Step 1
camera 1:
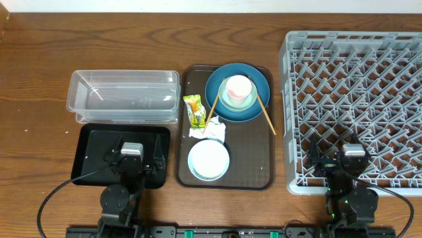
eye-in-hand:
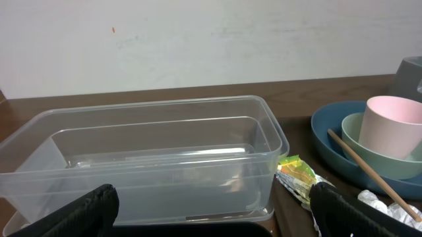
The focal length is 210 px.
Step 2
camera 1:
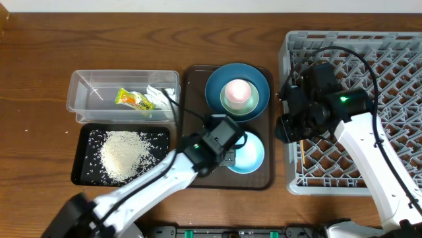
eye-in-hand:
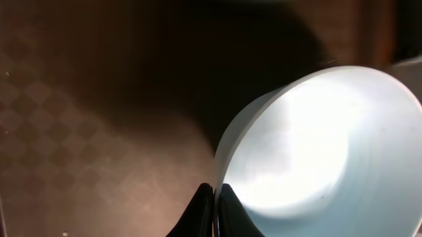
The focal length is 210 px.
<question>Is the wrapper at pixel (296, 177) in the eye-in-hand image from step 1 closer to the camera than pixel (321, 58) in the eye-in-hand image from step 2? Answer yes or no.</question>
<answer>No.</answer>
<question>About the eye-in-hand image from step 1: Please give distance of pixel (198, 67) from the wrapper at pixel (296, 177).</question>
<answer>401 millimetres.</answer>
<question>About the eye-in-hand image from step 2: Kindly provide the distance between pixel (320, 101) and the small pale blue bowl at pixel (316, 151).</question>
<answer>34 millimetres.</answer>
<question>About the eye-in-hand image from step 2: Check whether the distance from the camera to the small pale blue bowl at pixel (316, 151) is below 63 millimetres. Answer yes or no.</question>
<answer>No.</answer>
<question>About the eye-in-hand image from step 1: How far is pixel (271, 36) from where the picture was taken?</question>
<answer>560 millimetres.</answer>
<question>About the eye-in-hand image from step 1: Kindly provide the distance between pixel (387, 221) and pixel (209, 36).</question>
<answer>552 millimetres.</answer>
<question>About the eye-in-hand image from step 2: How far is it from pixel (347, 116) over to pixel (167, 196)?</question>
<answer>135 millimetres.</answer>
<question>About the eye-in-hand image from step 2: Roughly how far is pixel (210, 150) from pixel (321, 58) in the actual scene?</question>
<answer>117 millimetres.</answer>
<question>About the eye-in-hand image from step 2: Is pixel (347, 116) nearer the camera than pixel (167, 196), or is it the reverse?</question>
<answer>Pixel (347, 116).</answer>
